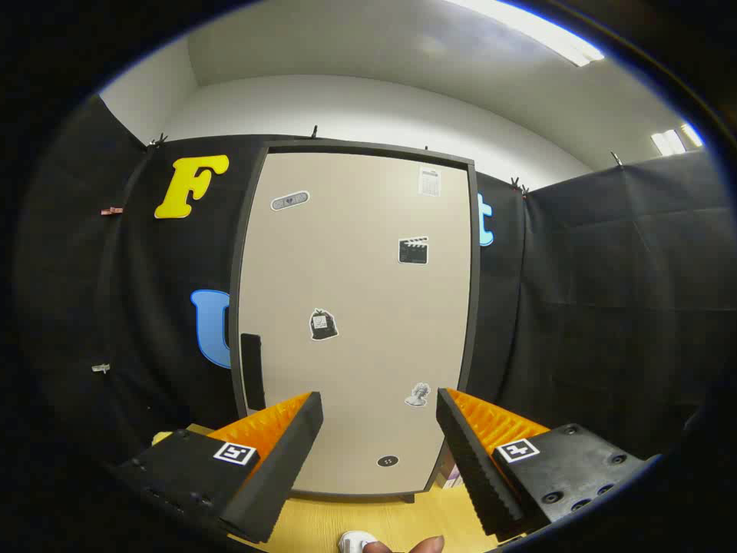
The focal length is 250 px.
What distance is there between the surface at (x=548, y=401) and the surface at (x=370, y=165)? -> 115.6 centimetres.
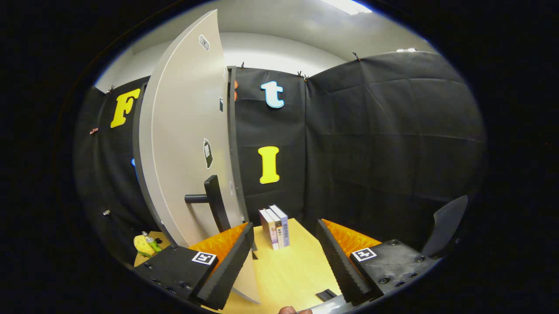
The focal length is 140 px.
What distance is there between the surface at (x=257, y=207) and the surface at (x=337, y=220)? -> 63.6 centimetres.
